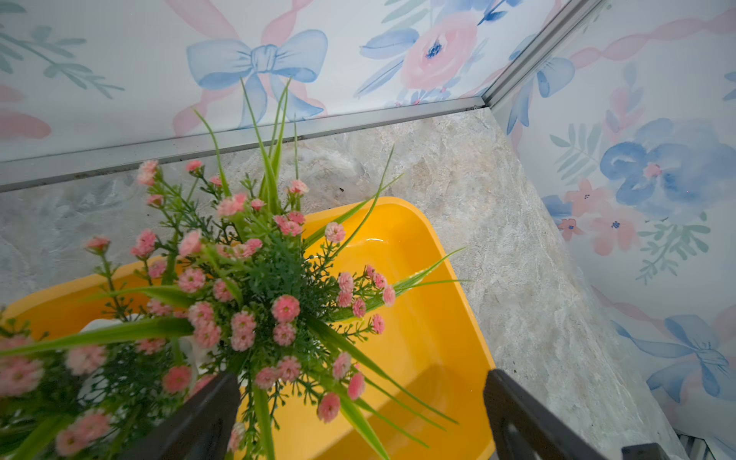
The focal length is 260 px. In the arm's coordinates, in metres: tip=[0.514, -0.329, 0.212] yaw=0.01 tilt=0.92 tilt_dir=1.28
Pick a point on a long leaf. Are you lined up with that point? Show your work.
Long leaf: pixel (167, 328)
Where the gripper would land, going straight down: (345, 375)
Gap right in the picture: about -0.077 m
Gap up in the picture: about 0.019 m
Picture right, in the arm's axes = (cos(yaw), sin(yaw)) = (cos(0.01), sin(0.01)) = (1.000, 0.010)
Picture up, in the arm's axes = (-sin(yaw), cos(yaw)) = (-0.010, 1.000)
Move = gap right * picture right + gap up * picture up = -0.077 * (1.000, 0.010) + 0.019 * (-0.010, 1.000) = (-0.077, 0.018) m
New position = tip + move = (0.514, -0.329) + (-0.077, 0.018) = (0.437, -0.311) m
Distance to move = sqrt((-0.077)^2 + 0.018^2) = 0.079 m
Lined up (within 0.02 m)? 0.079 >= 0.02, so no
